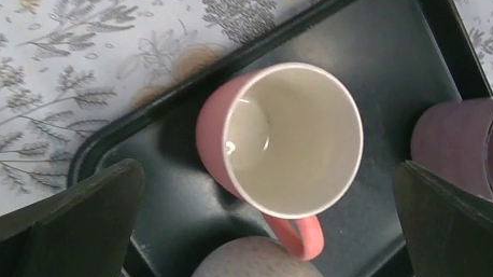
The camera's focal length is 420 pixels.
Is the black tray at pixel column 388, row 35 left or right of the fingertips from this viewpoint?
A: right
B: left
A
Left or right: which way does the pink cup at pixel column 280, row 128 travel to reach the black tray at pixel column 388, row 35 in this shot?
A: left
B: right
B
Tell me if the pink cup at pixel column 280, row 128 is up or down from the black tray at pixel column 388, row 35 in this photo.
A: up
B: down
B
